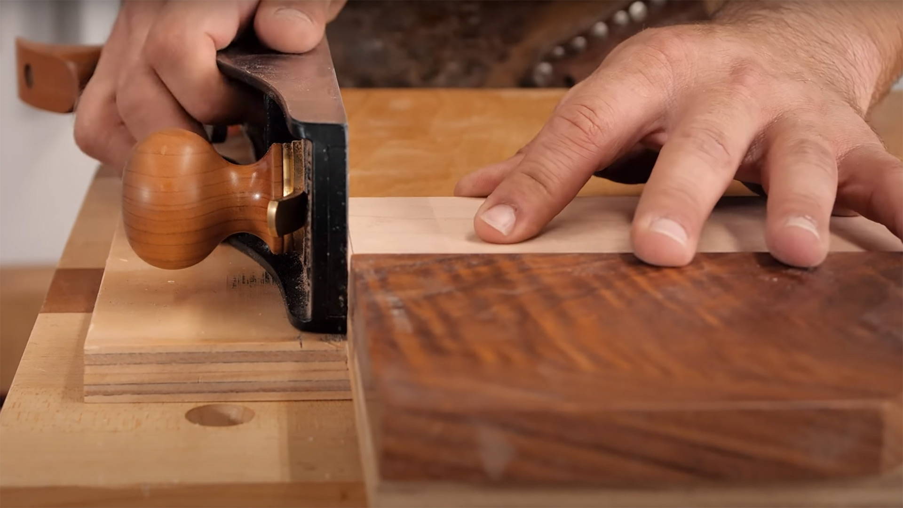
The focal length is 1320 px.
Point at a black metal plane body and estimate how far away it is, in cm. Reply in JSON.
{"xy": [325, 178], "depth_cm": 35.3}
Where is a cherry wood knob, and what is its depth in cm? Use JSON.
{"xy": [194, 198], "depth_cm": 37.2}
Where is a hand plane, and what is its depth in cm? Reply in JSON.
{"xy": [233, 193], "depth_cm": 38.2}
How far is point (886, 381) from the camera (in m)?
0.311
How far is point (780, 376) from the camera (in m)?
0.310
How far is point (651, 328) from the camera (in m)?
0.329
